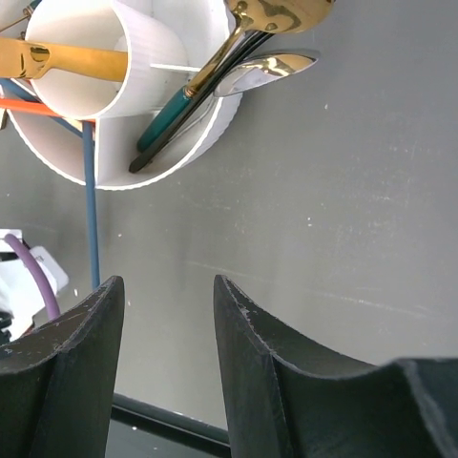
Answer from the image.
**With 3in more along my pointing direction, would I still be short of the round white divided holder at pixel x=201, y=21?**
Yes.

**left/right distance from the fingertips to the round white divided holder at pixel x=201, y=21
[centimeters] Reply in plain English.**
Taken left-right from the claw, the round white divided holder at pixel x=201, y=21 is located 2.1cm to the right.

